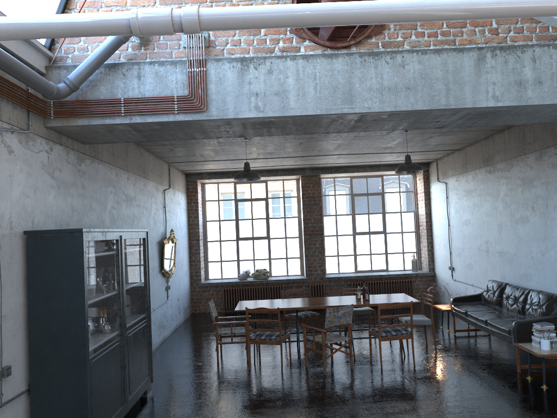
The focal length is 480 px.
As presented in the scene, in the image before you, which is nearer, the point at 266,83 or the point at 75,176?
the point at 266,83

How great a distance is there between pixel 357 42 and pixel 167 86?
7.02 feet

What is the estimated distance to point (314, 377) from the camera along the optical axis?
7111mm

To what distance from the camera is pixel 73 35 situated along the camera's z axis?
80.9 inches

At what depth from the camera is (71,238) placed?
4638 millimetres

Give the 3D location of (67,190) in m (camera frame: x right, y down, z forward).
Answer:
(-2.51, -0.22, 5.74)

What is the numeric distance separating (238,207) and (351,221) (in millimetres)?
3371

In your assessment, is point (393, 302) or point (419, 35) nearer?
point (419, 35)

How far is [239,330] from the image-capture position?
8566 millimetres

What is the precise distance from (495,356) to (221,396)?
447 centimetres

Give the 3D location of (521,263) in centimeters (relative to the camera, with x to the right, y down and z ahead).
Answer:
(435, 97, 864)

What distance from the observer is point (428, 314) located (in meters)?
11.6

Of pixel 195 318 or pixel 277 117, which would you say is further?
pixel 195 318

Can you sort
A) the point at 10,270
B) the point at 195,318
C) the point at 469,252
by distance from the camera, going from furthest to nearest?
the point at 195,318
the point at 469,252
the point at 10,270

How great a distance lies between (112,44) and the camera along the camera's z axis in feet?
16.5

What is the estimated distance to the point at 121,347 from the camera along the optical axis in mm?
5658

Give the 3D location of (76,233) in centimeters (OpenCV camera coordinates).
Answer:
(-194, 24, 464)

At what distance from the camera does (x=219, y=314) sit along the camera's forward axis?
13.0 metres

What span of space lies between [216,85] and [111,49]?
3.75ft

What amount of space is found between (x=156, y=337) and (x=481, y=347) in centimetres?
603

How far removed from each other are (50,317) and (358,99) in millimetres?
3821

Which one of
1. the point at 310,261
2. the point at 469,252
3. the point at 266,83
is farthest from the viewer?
the point at 310,261

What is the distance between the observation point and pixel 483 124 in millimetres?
6195
